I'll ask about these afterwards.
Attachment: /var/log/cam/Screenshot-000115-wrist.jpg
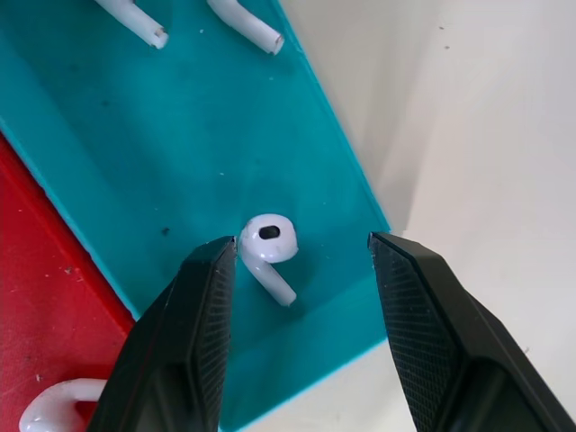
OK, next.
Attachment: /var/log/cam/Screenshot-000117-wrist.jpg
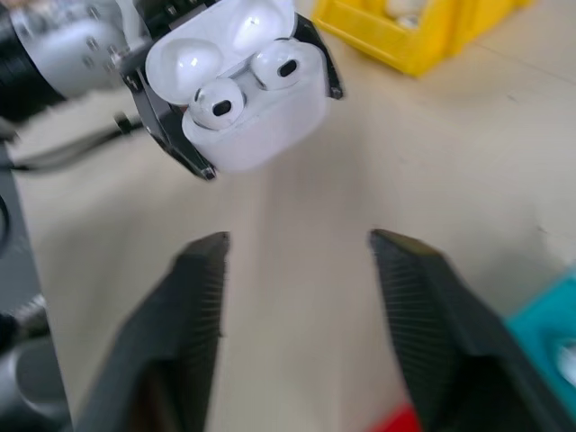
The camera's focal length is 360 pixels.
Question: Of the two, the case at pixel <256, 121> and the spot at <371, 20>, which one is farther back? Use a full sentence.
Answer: Between the case at pixel <256, 121> and the spot at <371, 20>, the one lying at greater depth is the spot at <371, 20>.

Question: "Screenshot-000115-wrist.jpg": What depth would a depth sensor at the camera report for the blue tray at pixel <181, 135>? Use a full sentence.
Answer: By my estimate, the blue tray at pixel <181, 135> is 106 millimeters from the camera.

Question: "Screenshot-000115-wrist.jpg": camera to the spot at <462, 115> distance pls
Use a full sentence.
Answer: The spot at <462, 115> appears at a camera distance of 132 millimeters.

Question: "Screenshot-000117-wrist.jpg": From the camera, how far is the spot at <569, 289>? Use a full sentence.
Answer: The distance between the lens and the spot at <569, 289> is 169 millimeters.

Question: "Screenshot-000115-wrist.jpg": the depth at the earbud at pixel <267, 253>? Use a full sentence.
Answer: The camera sees the earbud at pixel <267, 253> at a depth of 106 millimeters.

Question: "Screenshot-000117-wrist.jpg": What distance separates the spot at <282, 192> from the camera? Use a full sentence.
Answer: Along the camera's viewing axis, the spot at <282, 192> is 256 millimeters out.

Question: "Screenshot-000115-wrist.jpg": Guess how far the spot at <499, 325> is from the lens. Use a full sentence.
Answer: Along the camera's viewing axis, the spot at <499, 325> is 63 millimeters out.

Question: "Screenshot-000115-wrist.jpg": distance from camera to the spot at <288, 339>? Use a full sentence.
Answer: The spot at <288, 339> has a depth from the camera of 111 millimeters.

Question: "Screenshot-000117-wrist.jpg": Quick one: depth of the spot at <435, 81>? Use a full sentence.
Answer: Looking through the camera, the spot at <435, 81> is about 299 millimeters away.

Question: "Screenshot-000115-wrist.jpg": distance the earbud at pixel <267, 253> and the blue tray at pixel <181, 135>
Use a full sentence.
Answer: Going straight from the earbud at pixel <267, 253> to the blue tray at pixel <181, 135> covers 44 millimeters.

